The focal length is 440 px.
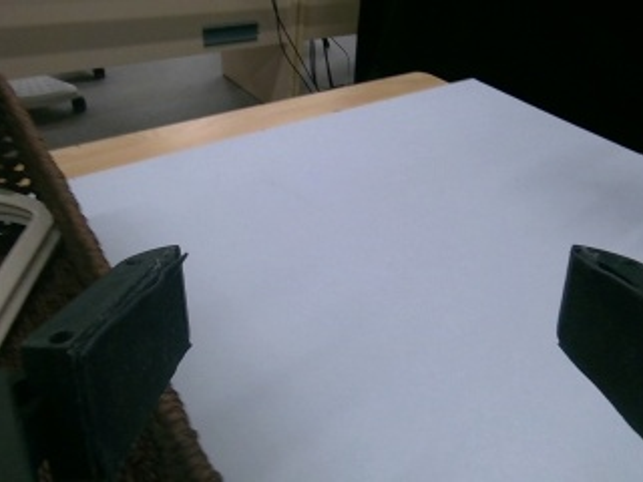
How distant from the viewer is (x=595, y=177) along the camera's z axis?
1.592 ft

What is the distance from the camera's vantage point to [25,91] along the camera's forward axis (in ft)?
5.028

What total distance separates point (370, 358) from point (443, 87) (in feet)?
1.675

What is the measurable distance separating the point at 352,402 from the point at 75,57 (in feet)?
4.519

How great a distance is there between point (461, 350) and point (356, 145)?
0.274 metres

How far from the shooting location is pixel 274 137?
1.573ft

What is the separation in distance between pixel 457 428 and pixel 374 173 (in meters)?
0.267

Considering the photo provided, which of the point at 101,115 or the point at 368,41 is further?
the point at 101,115

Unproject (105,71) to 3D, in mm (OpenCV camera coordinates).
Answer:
(-987, -777, 1985)

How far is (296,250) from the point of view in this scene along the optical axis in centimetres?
34.4

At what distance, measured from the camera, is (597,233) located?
1.319ft

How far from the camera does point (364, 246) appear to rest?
1.170 feet

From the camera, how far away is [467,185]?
0.445 m

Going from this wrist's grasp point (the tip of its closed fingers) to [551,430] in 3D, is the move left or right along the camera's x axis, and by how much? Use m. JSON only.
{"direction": "right", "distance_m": 0.120}

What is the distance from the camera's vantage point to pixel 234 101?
6.208 ft

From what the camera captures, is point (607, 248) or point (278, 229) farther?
point (607, 248)

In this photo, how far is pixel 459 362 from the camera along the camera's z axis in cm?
27.7

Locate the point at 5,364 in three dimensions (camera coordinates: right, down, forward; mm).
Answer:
(-175, 68, 241)

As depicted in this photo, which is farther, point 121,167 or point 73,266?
point 121,167

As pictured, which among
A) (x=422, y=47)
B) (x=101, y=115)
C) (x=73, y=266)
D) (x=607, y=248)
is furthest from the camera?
(x=101, y=115)

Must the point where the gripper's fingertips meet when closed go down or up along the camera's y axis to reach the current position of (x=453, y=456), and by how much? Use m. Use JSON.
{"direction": "down", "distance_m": 0.109}

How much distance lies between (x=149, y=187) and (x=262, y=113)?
0.223 meters

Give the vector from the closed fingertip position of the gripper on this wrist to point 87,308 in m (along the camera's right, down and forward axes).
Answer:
(-0.049, 0.004, -0.043)

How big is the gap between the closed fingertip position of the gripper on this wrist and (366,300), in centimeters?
20.2

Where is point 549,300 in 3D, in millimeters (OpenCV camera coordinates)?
(174, 45, 329)

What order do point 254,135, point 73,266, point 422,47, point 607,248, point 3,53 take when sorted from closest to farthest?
1. point 73,266
2. point 607,248
3. point 254,135
4. point 3,53
5. point 422,47

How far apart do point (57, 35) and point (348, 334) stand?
1326 millimetres
